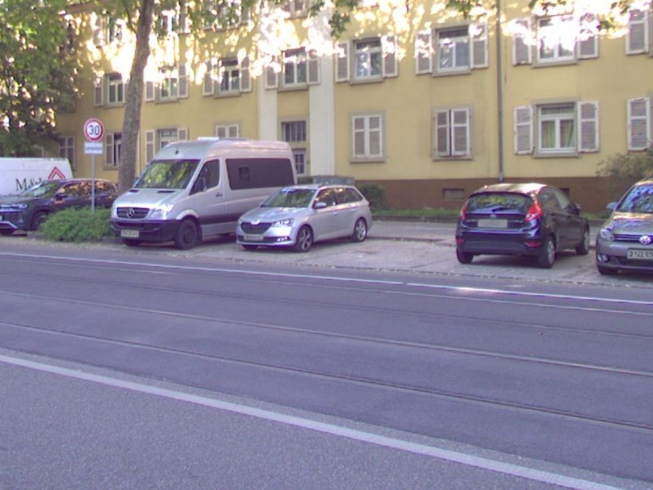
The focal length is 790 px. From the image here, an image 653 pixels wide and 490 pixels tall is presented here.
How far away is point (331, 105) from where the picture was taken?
102ft

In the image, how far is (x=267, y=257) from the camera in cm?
1714

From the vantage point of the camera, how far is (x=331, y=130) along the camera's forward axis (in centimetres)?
3125

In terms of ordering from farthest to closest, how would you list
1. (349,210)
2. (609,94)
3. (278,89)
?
(278,89), (609,94), (349,210)

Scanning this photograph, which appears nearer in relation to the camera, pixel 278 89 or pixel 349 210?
pixel 349 210

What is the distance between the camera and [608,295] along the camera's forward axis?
419 inches

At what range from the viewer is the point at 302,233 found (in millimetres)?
17674

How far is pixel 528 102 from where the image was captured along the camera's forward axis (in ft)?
90.2

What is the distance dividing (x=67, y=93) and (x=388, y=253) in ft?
84.4

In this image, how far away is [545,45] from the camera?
27641 mm

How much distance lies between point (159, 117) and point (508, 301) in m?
28.2

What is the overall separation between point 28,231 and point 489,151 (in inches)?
620

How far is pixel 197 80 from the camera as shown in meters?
34.5

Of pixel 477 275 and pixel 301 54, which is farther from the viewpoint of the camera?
pixel 301 54

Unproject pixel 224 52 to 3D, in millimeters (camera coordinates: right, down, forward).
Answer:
(-4404, -8085, 33648)

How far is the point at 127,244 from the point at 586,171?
609 inches

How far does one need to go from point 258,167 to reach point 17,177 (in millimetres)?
9196

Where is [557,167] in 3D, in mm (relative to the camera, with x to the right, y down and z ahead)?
(7433, -2548, 27210)

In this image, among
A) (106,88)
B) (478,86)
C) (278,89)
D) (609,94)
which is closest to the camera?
(609,94)

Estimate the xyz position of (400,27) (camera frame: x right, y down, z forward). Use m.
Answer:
(2.69, -7.85, 29.55)

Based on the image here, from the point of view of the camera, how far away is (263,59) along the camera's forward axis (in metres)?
32.5

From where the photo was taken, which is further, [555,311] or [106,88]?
[106,88]

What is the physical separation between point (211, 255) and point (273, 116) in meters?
15.8
